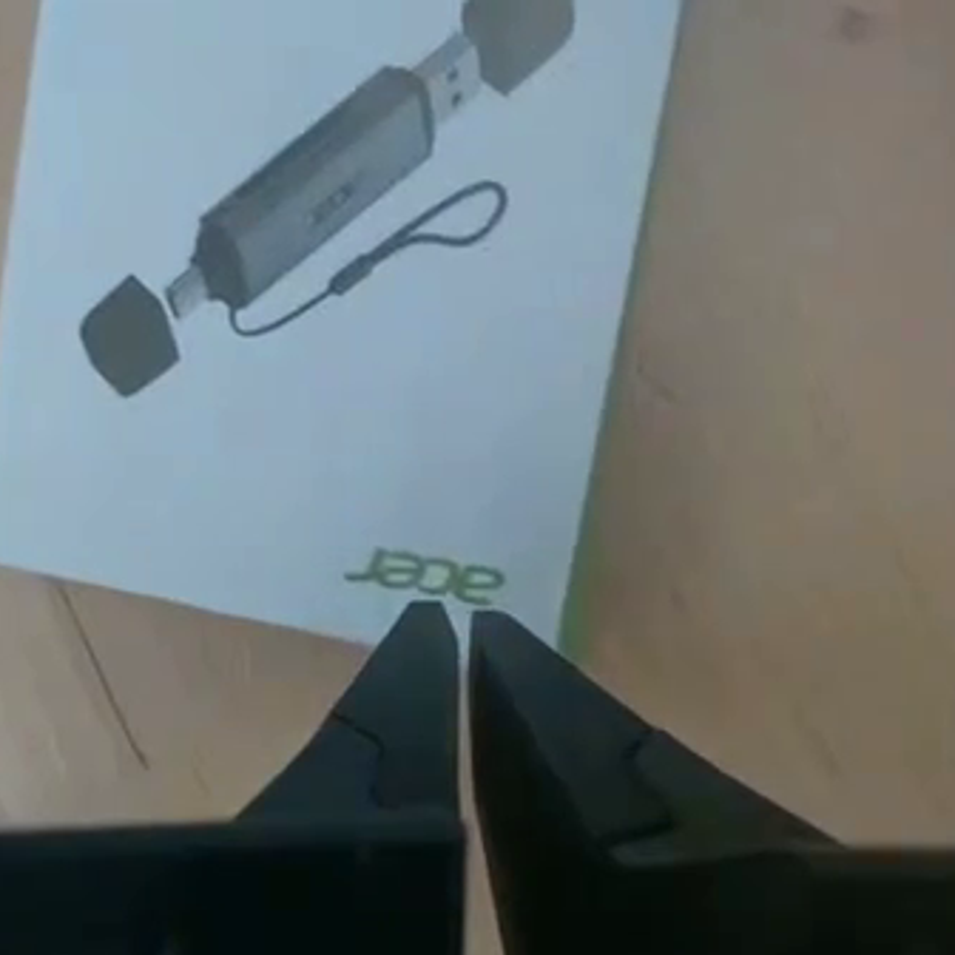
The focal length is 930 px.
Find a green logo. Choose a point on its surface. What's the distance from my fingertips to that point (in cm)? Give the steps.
Where the fingertips would meet: at (487, 666), depth ~ 10.9 cm
Green logo: at (436, 578), depth ~ 12.1 cm
Ahead = object depth - fingertip depth = 12.1 - 10.9 = 1.2 cm
Right of the fingertips ~ -0.5 cm
Down from the fingertips ~ -0.9 cm
Total distance = sqrt(ahead**2 + right**2 + down**2) = sqrt(1.2**2 + (-0.5)**2 + (-0.9)**2) = 1.6 cm
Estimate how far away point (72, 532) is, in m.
0.128
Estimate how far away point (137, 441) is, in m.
0.126
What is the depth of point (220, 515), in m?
0.124
